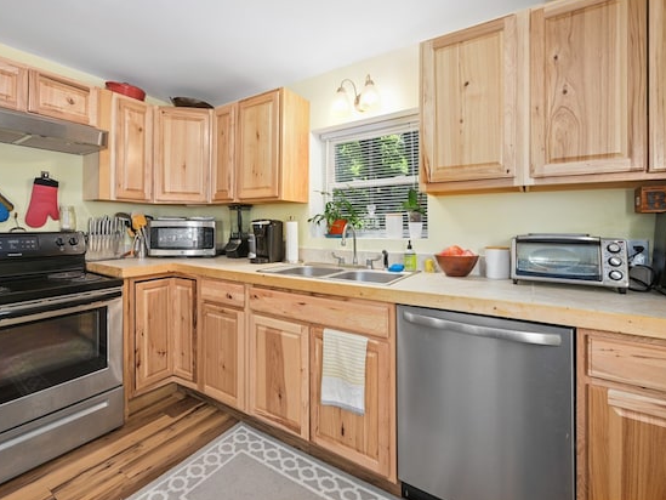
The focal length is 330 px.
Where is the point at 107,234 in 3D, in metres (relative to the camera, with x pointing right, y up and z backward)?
(-1.78, 0.12, -2.47)

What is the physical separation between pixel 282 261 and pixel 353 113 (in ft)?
3.93

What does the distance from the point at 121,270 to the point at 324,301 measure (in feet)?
4.35

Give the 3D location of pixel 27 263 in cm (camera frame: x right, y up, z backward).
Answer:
(-196, -9, -198)

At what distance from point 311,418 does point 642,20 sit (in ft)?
7.29

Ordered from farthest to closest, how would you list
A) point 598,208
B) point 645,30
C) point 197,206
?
point 197,206 > point 598,208 > point 645,30

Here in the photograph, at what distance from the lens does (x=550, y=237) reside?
151 centimetres

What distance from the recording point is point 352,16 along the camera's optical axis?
1844 mm

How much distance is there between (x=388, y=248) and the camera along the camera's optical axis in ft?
7.35

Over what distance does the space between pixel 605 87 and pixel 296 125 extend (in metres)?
1.74

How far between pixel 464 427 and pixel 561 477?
1.03 feet

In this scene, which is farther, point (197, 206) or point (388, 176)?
point (197, 206)

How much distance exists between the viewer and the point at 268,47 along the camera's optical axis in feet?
6.97

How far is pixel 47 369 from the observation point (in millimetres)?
1648

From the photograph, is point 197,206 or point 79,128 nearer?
point 79,128

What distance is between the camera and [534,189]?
1763 mm

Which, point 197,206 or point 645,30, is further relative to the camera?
point 197,206

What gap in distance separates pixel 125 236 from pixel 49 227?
20.0 inches

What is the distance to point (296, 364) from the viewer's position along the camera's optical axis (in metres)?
1.74

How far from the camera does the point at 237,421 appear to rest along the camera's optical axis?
6.74 feet

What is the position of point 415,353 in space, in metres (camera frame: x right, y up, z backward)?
(0.34, -0.44, -1.43)

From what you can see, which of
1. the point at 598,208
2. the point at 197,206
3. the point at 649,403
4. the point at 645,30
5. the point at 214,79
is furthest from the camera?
the point at 197,206

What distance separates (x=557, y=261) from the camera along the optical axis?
4.95ft
